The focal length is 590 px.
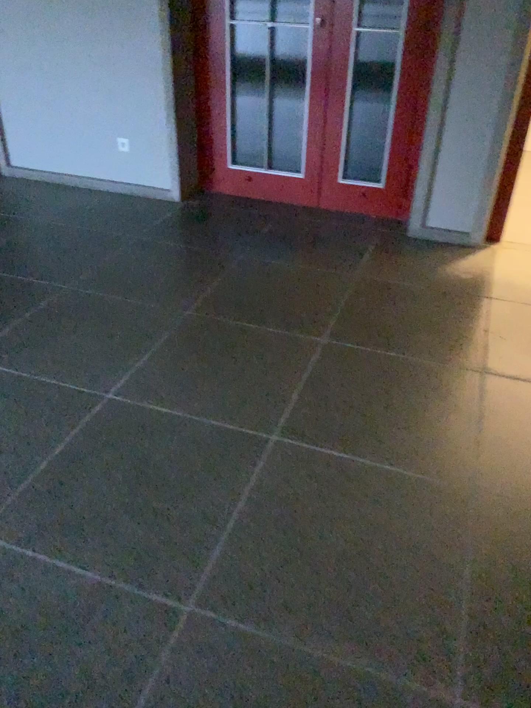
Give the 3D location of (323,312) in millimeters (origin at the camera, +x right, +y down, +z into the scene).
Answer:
(282, -161, 2797)

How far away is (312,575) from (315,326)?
4.29 ft

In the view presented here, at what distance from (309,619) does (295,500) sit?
0.40 m

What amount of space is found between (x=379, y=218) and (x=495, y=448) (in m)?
2.12

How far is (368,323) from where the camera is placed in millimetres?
2730

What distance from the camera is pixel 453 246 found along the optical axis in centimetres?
350

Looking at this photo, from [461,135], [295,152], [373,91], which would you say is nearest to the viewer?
[461,135]

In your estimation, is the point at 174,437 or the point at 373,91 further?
the point at 373,91

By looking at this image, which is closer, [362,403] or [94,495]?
[94,495]

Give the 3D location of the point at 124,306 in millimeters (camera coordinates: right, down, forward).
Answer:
(-672, -189, 2818)

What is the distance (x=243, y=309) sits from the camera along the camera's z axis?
2.81 m

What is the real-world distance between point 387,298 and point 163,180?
6.31 ft

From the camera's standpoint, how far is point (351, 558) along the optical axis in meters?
1.65

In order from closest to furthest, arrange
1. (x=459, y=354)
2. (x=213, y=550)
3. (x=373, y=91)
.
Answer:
(x=213, y=550) → (x=459, y=354) → (x=373, y=91)

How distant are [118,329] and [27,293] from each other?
608mm

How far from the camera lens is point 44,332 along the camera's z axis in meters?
2.62

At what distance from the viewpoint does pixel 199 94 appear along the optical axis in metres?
3.90

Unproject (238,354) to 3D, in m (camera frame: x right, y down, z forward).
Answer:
(-0.11, 0.03, 2.49)

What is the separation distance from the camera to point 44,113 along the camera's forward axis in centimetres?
410

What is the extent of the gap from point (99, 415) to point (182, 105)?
249 cm

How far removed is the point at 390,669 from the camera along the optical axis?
1379 millimetres

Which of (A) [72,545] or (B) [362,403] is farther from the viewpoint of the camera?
(B) [362,403]

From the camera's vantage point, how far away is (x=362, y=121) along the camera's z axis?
3.62 metres
